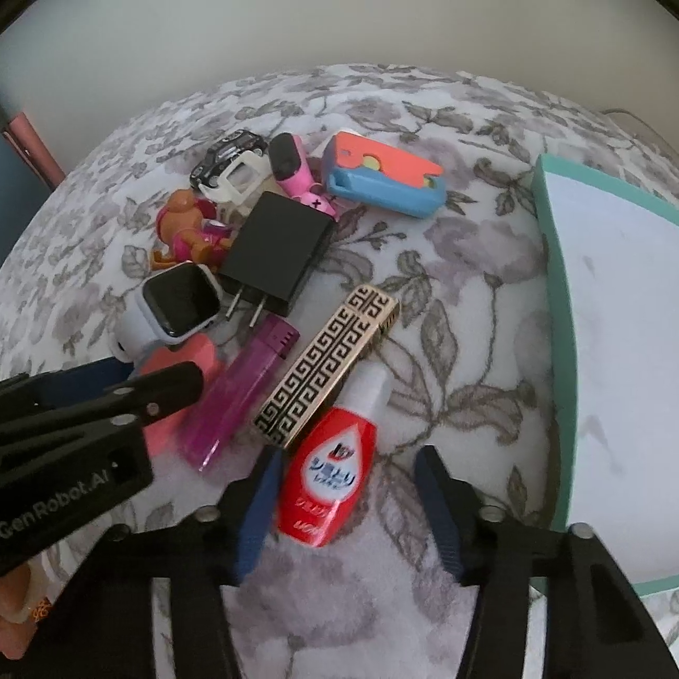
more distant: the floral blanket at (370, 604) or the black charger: The black charger.
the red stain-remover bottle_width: 3 cm.
